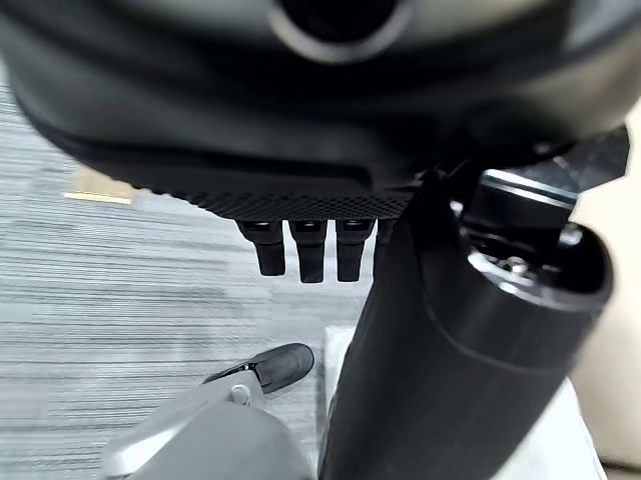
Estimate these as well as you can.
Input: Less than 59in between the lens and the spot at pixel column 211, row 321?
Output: yep
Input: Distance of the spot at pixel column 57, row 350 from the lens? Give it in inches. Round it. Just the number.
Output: 21
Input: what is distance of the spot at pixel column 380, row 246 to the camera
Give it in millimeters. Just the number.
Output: 129
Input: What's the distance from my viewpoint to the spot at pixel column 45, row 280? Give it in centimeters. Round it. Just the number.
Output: 58
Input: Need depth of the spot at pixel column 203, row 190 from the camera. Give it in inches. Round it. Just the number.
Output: 3
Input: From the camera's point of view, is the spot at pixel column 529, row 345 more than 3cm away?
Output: yep
